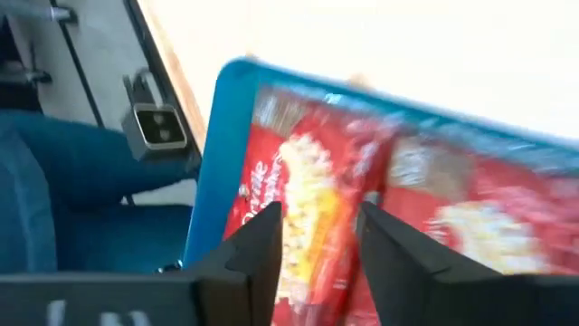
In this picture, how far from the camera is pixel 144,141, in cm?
Roughly 26.1 centimeters from the viewpoint.

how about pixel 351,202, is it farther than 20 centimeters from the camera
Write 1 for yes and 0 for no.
0

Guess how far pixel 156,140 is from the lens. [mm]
Estimated at 268 millimeters.

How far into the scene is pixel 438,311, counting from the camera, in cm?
That's 5.6 centimeters.

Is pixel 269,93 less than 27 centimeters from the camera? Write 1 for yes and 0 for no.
1

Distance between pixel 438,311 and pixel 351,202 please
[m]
Somewhere around 0.114 meters.

